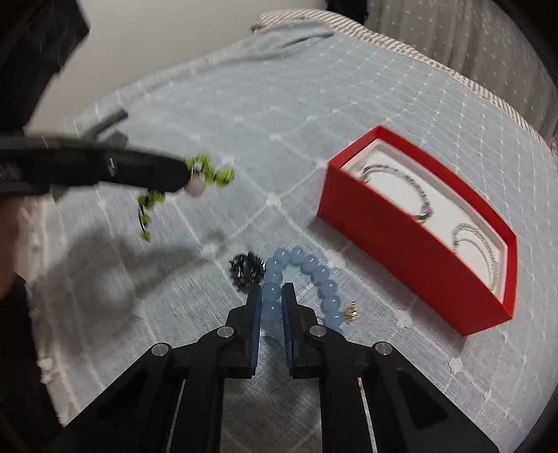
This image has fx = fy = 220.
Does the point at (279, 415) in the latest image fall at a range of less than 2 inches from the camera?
no

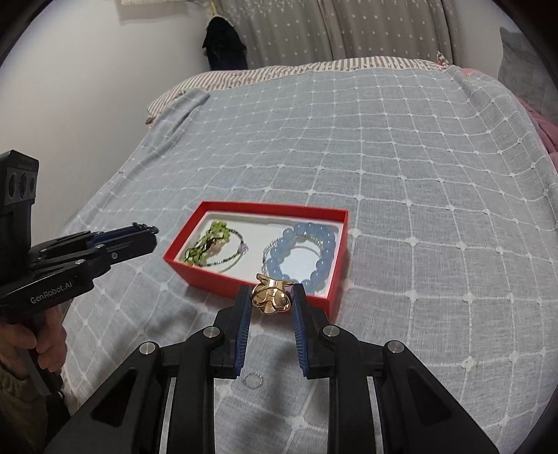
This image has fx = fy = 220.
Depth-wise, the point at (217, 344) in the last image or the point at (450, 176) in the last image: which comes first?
the point at (217, 344) in the last image

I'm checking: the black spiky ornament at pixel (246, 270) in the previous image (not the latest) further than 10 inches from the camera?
no

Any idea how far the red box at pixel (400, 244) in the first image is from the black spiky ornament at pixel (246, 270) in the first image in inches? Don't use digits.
four inches

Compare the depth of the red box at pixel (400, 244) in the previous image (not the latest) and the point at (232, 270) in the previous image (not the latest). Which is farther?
the point at (232, 270) in the previous image (not the latest)

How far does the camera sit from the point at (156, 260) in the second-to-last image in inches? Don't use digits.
six inches

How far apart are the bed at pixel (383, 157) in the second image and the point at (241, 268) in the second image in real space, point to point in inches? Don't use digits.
thirteen inches

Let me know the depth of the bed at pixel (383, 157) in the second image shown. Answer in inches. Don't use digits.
fourteen inches

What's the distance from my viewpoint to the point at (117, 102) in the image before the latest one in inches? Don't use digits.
fifteen inches

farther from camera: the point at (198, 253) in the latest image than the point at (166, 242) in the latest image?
no

